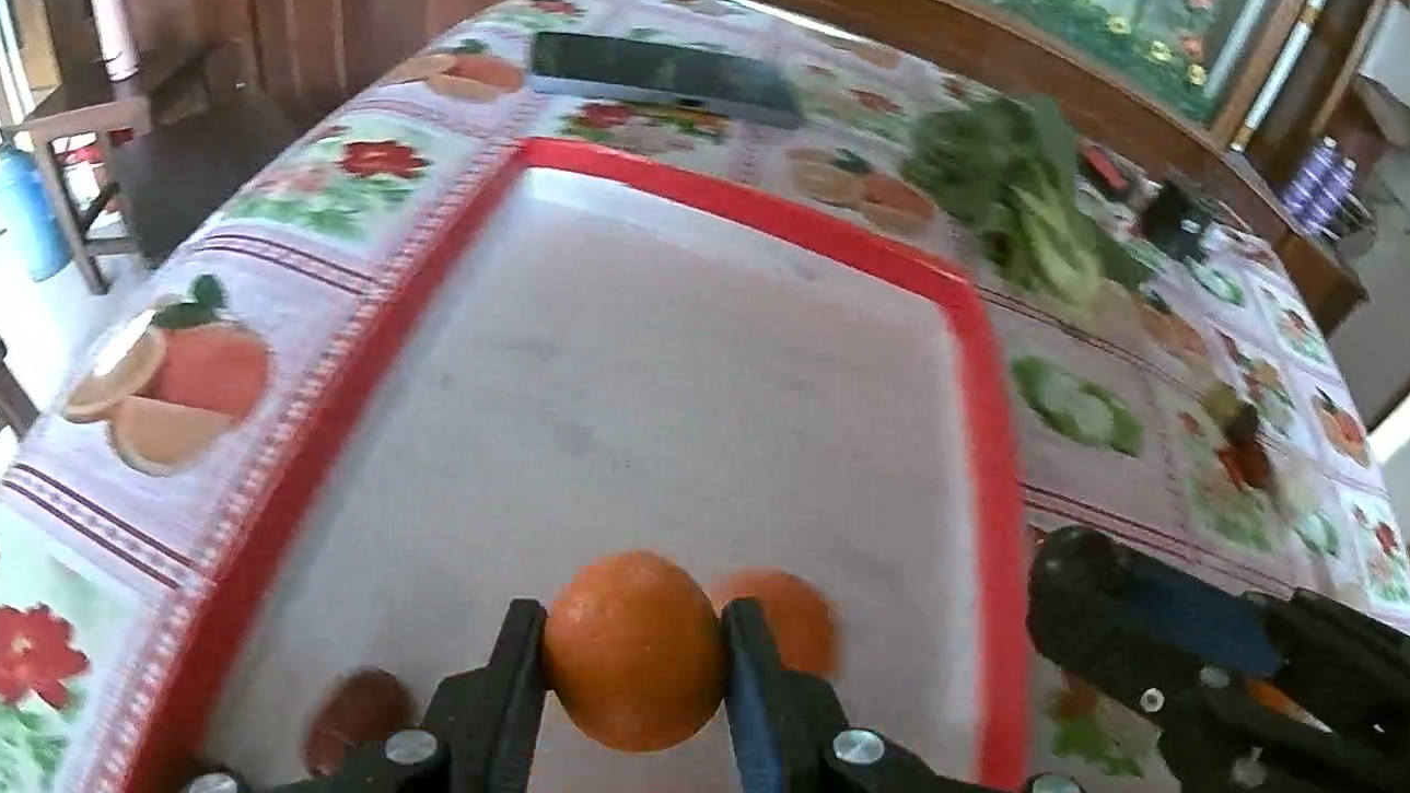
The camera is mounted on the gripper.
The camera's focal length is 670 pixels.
Q1. Looking from the bottom of the picture upward, is the phone seen earlier than the orange at (631, 636)? Format: JSON
A1. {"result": "no"}

Q2. Using a camera frame where z increases straight out from the lens, is the z value of the phone larger than that of the orange at (631, 636)? Format: JSON
A2. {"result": "yes"}

